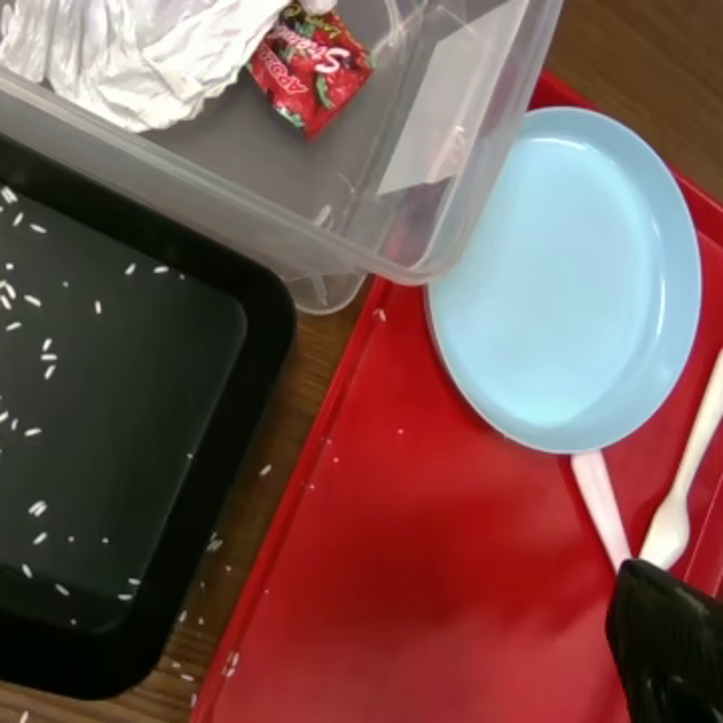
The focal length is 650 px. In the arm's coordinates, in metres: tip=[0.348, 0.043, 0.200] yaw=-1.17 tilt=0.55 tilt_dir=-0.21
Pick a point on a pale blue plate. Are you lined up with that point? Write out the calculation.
Pale blue plate: at (563, 302)
Going straight down, the gripper lands at: (142, 431)
Error right in the picture ~ 0.232 m
Error up in the picture ~ 0.067 m
Picture right, in the arm's axes = (cos(yaw), sin(yaw)) = (cos(-1.17), sin(-1.17)) = (0.390, -0.921)
Picture up, in the arm's axes = (-sin(yaw), cos(yaw)) = (0.921, 0.390)
Move = error right * picture right + error up * picture up = 0.232 * (0.390, -0.921) + 0.067 * (0.921, 0.390) = (0.152, -0.188) m
Target = tip + move = (0.348, 0.043) + (0.152, -0.188) = (0.500, -0.145) m
Length of the move = sqrt(0.152**2 + (-0.188)**2) = 0.242 m
Lined up (within 0.02 m)? 0.242 >= 0.02, so no
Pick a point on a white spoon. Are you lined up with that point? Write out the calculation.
White spoon: at (669, 529)
Going straight down, the gripper lands at: (142, 431)
Error right in the picture ~ 0.314 m
Error up in the picture ~ -0.070 m
Picture right, in the arm's axes = (cos(yaw), sin(yaw)) = (cos(-1.17), sin(-1.17)) = (0.390, -0.921)
Picture up, in the arm's axes = (-sin(yaw), cos(yaw)) = (0.921, 0.390)
Move = error right * picture right + error up * picture up = 0.314 * (0.390, -0.921) + (-0.070) * (0.921, 0.390) = (0.058, -0.316) m
Target = tip + move = (0.348, 0.043) + (0.058, -0.316) = (0.406, -0.273) m
Length of the move = sqrt(0.058**2 + (-0.316)**2) = 0.321 m
Lined up (within 0.02 m)? 0.321 >= 0.02, so no
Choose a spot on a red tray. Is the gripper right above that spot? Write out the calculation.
Red tray: at (420, 615)
Going straight down, the gripper lands at: (142, 431)
Error right in the picture ~ 0.145 m
Error up in the picture ~ -0.103 m
Picture right, in the arm's axes = (cos(yaw), sin(yaw)) = (cos(-1.17), sin(-1.17)) = (0.390, -0.921)
Picture up, in the arm's axes = (-sin(yaw), cos(yaw)) = (0.921, 0.390)
Move = error right * picture right + error up * picture up = 0.145 * (0.390, -0.921) + (-0.103) * (0.921, 0.390) = (-0.038, -0.174) m
Target = tip + move = (0.348, 0.043) + (-0.038, -0.174) = (0.310, -0.131) m
Length of the move = sqrt((-0.038)**2 + (-0.174)**2) = 0.178 m
Lined up (within 0.02 m)? 0.178 >= 0.02, so no
